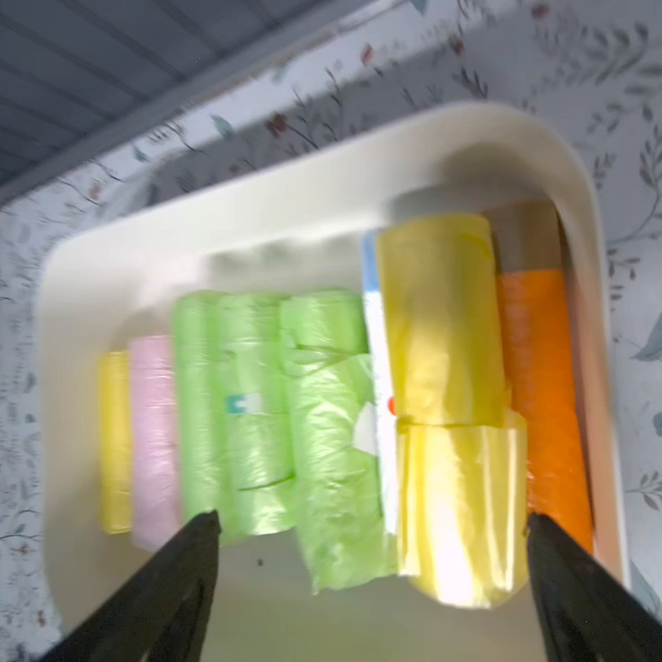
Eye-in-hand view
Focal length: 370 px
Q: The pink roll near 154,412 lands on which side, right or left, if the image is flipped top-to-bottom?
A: Left.
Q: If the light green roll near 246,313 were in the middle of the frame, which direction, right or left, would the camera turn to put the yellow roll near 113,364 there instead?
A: Left.
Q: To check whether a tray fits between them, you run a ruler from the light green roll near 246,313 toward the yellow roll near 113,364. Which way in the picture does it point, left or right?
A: Left.
